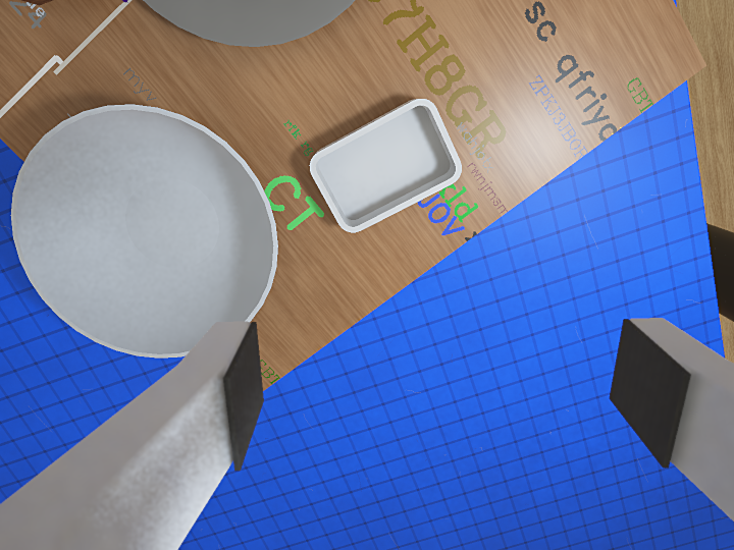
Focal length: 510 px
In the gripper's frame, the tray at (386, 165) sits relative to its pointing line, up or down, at 7 millimeters up.
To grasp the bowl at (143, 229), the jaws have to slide left.
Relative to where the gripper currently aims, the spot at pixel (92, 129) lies 189 millimeters left and 34 millimeters up.
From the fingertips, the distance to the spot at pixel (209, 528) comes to 445 millimeters.
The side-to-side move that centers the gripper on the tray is 3 millimeters left.
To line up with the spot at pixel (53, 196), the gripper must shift left.
